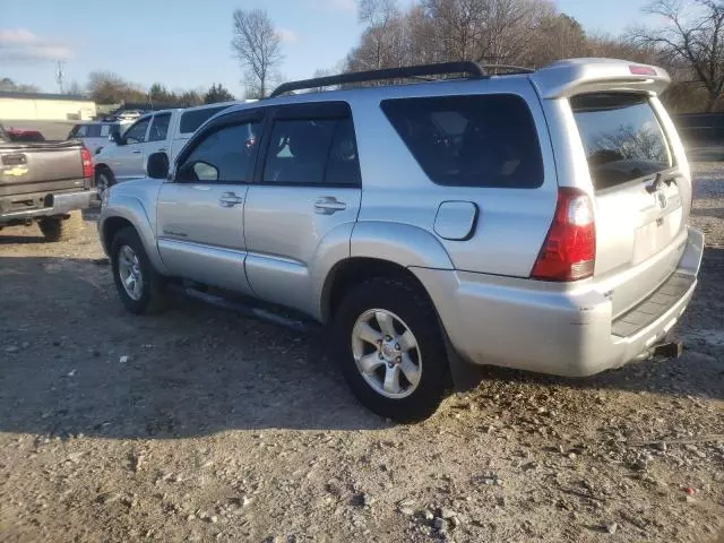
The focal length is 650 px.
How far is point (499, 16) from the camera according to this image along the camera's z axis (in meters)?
30.3

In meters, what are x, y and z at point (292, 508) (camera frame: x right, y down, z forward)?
(-0.32, 1.09, 3.01)

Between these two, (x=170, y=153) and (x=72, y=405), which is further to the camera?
(x=170, y=153)

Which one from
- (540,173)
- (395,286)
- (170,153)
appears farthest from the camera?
(170,153)

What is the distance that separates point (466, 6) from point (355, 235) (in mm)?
30808

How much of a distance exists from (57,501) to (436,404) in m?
1.95

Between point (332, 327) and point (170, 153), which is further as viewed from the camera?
point (170, 153)

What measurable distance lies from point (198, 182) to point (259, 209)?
88 cm

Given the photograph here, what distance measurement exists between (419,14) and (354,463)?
3704 cm

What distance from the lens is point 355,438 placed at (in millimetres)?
3633

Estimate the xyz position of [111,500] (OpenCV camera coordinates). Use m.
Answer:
(-1.19, 1.09, 3.12)

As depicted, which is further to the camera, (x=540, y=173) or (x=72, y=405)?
(x=72, y=405)

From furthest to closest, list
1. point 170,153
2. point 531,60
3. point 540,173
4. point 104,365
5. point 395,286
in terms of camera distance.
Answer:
1. point 531,60
2. point 170,153
3. point 104,365
4. point 395,286
5. point 540,173

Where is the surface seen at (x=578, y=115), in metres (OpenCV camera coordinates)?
(1.04, -0.75, 3.15)

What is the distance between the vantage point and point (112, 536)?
285 cm

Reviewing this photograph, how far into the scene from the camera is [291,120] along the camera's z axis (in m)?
4.29

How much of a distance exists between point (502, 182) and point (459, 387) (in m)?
1.09

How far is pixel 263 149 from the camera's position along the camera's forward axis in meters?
4.42

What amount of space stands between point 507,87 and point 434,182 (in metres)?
0.58

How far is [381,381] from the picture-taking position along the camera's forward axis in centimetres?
381

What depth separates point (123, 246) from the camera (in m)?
5.88

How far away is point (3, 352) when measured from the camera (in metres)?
5.09

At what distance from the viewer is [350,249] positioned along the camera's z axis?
3654mm
